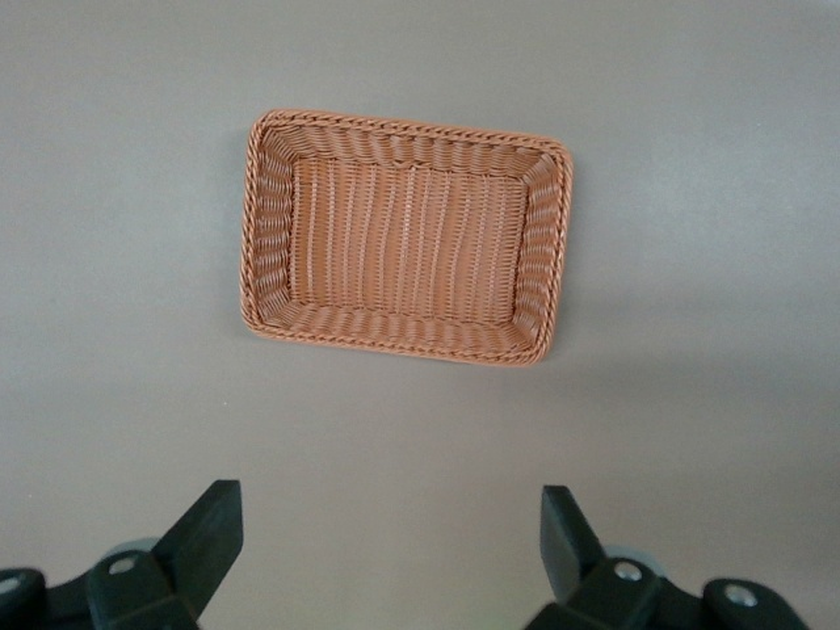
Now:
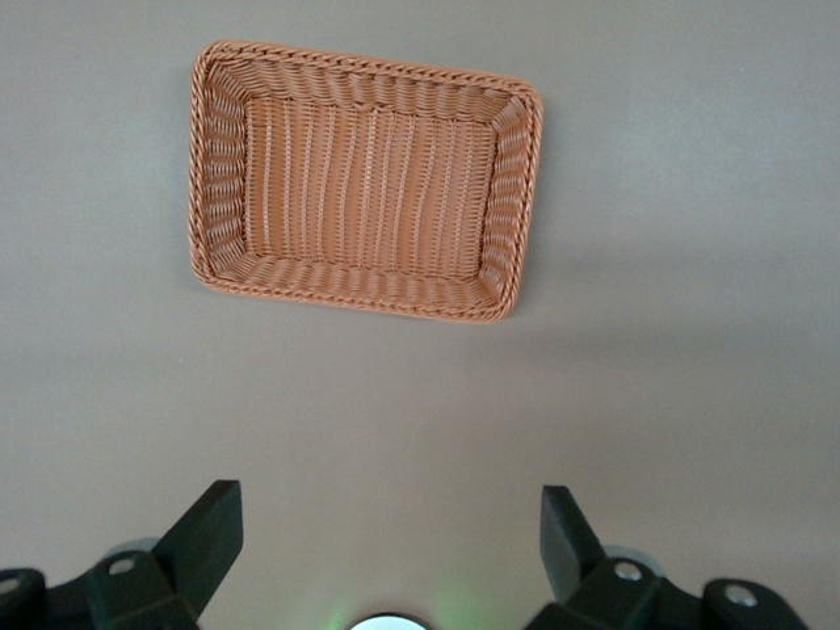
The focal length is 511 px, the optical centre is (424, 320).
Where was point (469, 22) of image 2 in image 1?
[500, 88]
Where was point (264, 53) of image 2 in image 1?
[314, 119]
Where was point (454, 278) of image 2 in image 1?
[489, 324]
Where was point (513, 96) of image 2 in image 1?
[544, 153]
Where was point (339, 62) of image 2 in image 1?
[382, 126]
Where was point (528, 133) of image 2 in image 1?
[559, 186]
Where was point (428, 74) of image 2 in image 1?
[464, 135]
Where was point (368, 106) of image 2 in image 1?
[406, 164]
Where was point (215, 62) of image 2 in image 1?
[270, 128]
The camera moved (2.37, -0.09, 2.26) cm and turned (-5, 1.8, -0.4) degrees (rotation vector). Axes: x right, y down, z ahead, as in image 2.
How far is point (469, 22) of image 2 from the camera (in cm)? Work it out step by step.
In image 1: (500, 88)
Lens distortion: small
Without the rotation = (500, 88) rotated by (5, -1.8, 0.4) degrees = (489, 34)
Shift in x = 489 − 469 = 20 px
Pixels from centre = 489 − 424 = 65 px
Depth = (focal length × move right − pixels from centre × move ahead) ÷ shift = (511 × 2.37 − 65 × 2.26) ÷ 20 = (1211.07 − 146.9) ÷ 20 = 1064.17 ÷ 20 = 53.2 cm
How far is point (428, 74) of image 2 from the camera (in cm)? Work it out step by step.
In image 1: (464, 135)
Lens distortion: small
Without the rotation = (464, 135) rotated by (5, -1.8, 0.4) degrees = (451, 83)
Shift in x = 451 − 428 = 23 px
Pixels from centre = 451 − 424 = 27 px
Depth = (focal length × move right − pixels from centre × move ahead) ÷ shift = (511 × 2.37 − 27 × 2.26) ÷ 23 = (1211.07 − 61.02) ÷ 23 = 1150.05 ÷ 23 = 50.0 cm
